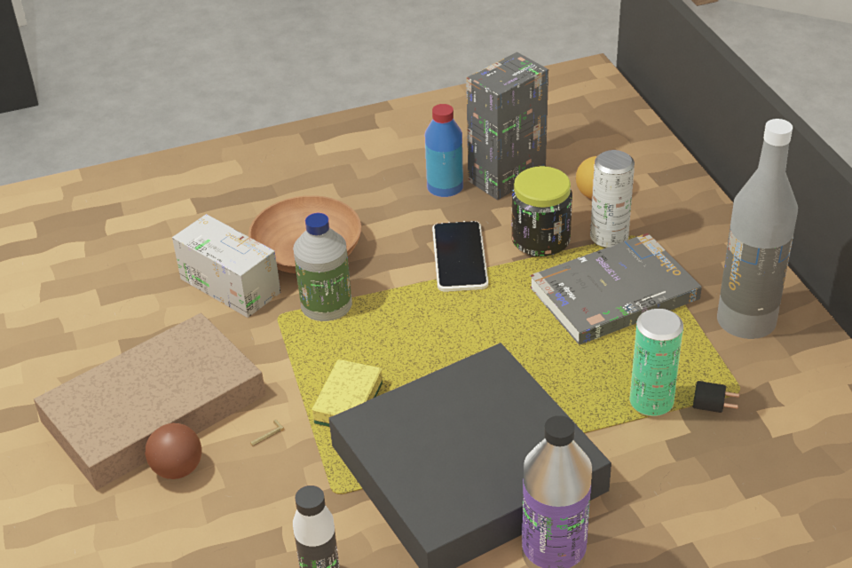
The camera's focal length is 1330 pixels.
How broad is the bottle at (322,271)? Answer in a sentence.
Answer: The width across the bottle at (322,271) works out to 7 cm.
Before I do anything, I need to know how wide the ball at (173,451) is. Answer in a sentence.
Answer: To grasp the ball at (173,451), the gripper must open about 6 cm.
What's the depth to the ball at (173,451)? Answer in a sentence.
Answer: The camera sees the ball at (173,451) at a depth of 151 cm.
